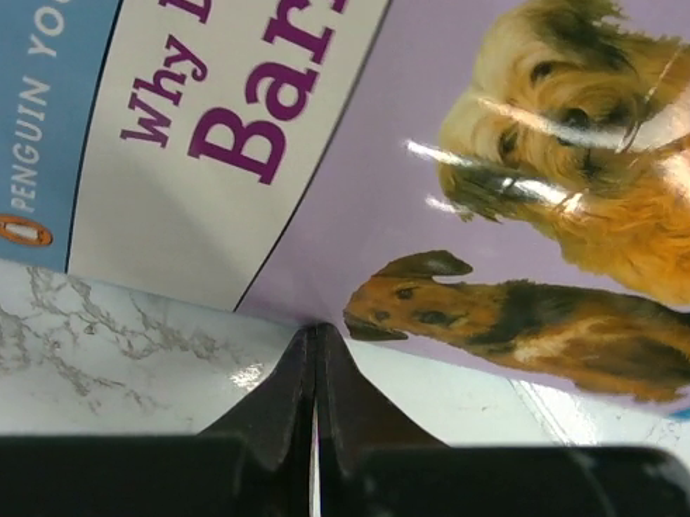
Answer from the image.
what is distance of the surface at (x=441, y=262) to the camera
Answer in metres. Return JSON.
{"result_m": 0.130}
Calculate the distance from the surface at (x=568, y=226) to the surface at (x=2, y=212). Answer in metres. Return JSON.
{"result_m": 0.123}
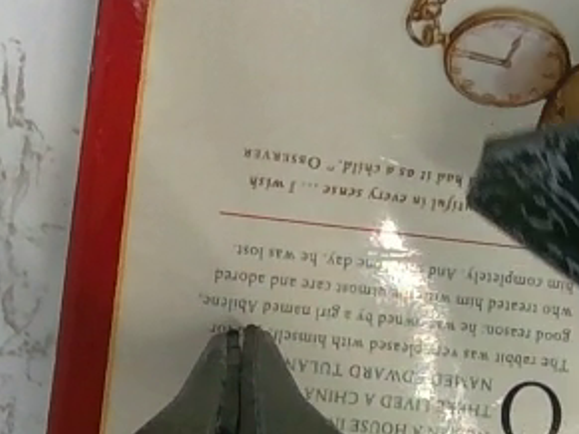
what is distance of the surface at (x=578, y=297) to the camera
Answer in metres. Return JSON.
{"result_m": 0.159}
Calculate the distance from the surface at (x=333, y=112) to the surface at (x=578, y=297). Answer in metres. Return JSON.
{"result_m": 0.062}
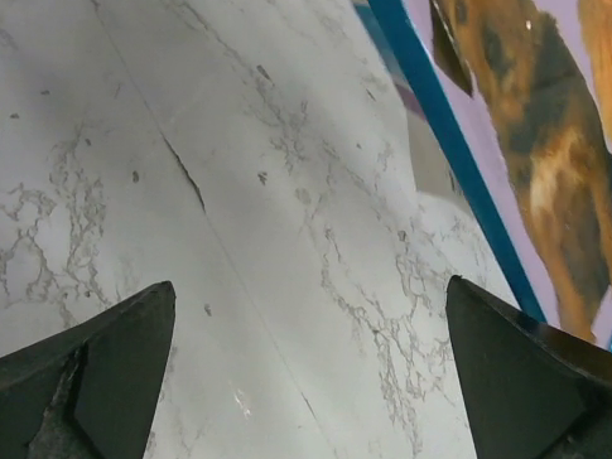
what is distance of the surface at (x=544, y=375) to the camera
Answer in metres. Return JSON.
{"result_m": 0.086}
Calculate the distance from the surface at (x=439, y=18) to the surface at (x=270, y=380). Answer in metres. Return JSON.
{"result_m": 0.206}
